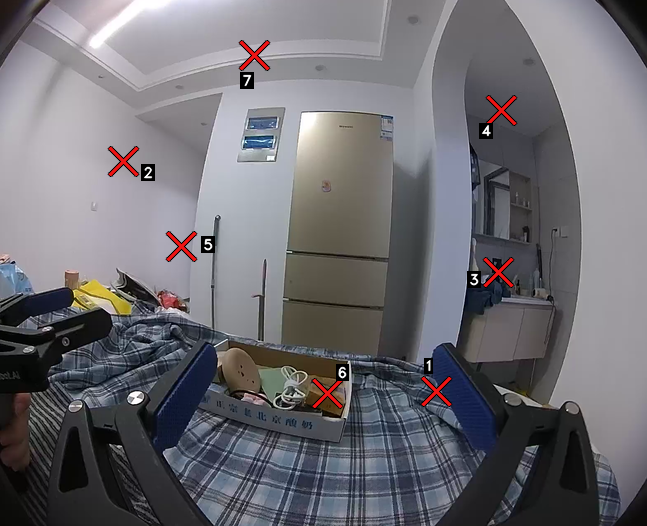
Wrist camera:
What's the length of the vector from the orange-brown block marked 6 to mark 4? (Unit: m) 2.38 m
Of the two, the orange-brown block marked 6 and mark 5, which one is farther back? mark 5
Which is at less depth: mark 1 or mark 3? mark 1
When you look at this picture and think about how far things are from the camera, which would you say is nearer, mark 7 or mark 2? mark 7
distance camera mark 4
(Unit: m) 1.45 m
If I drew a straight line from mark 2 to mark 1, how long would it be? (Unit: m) 3.27 m
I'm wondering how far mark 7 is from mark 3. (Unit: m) 2.57 m
